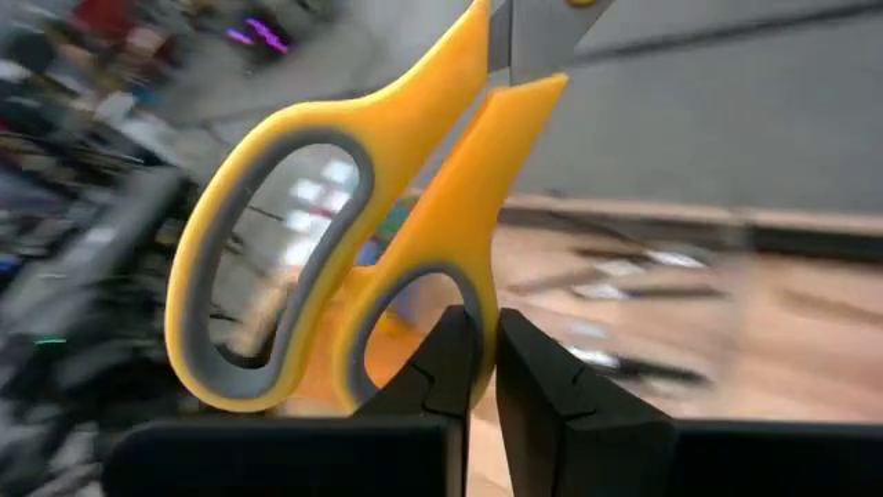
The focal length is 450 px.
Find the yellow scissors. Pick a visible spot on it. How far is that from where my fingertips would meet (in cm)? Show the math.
Where the fingertips would meet: at (485, 328), depth ≈ 10.9 cm
Yellow scissors: at (391, 124), depth ≈ 9.0 cm
Forward = object depth − fingertip depth = 9.0 − 10.9 = -1.9 cm
Right of the fingertips ≈ -2.1 cm
Down from the fingertips ≈ -4.4 cm
Distance = √(forward² + right² + down²) = √((-1.9)² + (-2.1)² + (-4.4)²) = 5.2 cm
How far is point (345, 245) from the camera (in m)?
0.092
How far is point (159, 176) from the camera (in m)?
1.171
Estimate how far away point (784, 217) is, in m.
0.391
